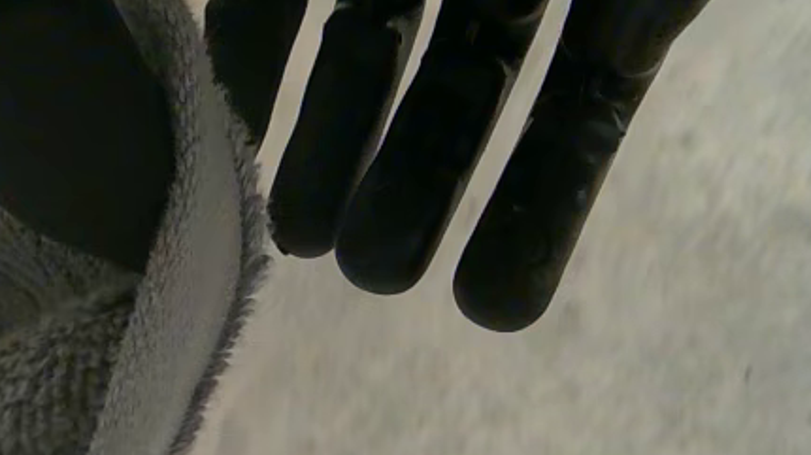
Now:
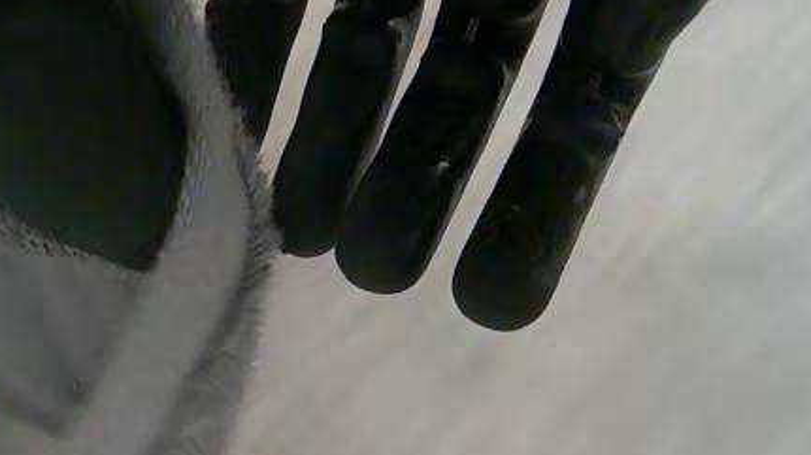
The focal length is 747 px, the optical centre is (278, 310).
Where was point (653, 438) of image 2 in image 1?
[787, 323]
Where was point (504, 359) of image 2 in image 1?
[650, 259]
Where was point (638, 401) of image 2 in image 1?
[774, 291]
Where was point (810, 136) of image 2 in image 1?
out of view
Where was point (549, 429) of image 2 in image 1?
[690, 318]
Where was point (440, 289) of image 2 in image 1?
hidden
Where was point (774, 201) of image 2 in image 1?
out of view
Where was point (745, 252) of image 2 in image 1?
out of view
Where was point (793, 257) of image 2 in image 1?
out of view
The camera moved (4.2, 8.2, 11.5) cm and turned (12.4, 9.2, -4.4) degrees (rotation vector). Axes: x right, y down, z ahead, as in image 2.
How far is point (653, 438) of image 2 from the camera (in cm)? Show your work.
Same point in image 1: (787, 323)
Lens distortion: small
Without the rotation = (787, 323) rotated by (-12.4, -9.2, 4.4) degrees = (632, 512)
Shift in y = 512 - 438 = 74 px
Pixels from centre = 512 - 310 = 202 px
Depth = (focal length * move down - pixels from centre * move ahead) / shift = (747 * 8.2 - 202 * 11.5) / 74 = (6125.4 - 2323) / 74 = 3802.4 / 74 = 51.4 cm
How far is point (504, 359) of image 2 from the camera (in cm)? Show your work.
Same point in image 1: (650, 259)
Lens distortion: small
Without the rotation = (650, 259) rotated by (-12.4, -9.2, 4.4) degrees = (510, 443)
Shift in y = 443 - 359 = 84 px
Pixels from centre = 443 - 310 = 133 px
Depth = (focal length * move down - pixels from centre * move ahead) / shift = (747 * 8.2 - 133 * 11.5) / 84 = (6125.4 - 1529.5) / 84 = 4595.9 / 84 = 54.7 cm
